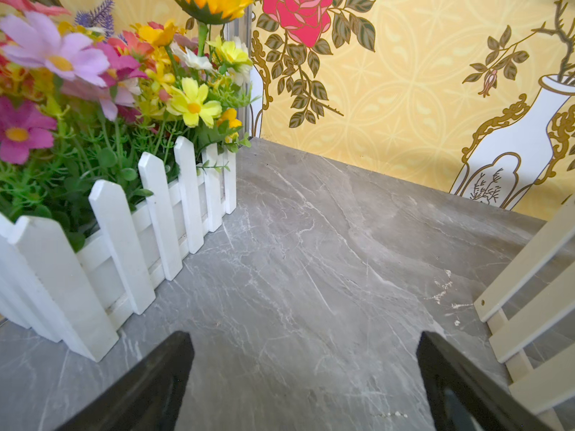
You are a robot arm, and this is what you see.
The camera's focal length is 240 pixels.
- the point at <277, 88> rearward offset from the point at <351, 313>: 254 mm
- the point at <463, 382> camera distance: 68 mm
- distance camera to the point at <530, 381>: 185 mm
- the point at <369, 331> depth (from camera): 224 mm
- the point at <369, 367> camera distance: 201 mm
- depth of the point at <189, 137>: 216 mm
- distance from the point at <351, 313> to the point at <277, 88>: 429 mm
